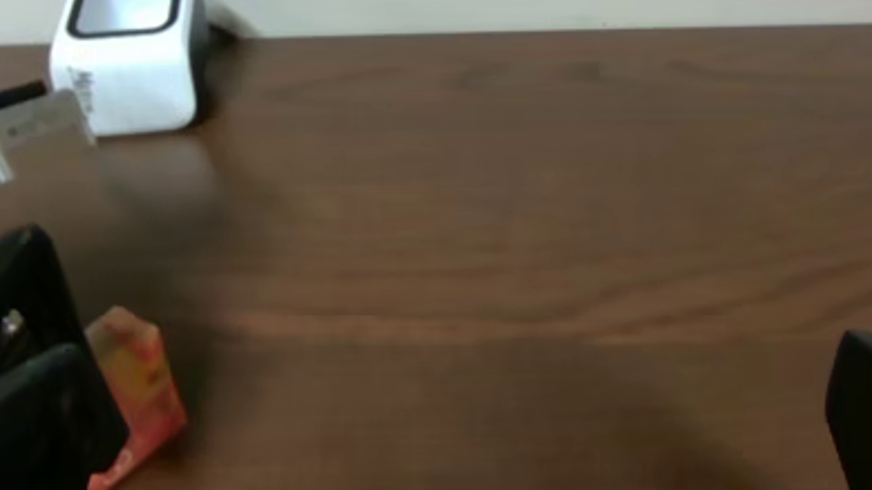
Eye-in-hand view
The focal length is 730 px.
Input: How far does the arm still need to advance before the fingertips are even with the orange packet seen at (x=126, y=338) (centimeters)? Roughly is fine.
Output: Roughly 13 cm ahead of the tips.
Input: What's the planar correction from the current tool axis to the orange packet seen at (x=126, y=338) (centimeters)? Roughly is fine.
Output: It's 11 cm left and 9 cm down.
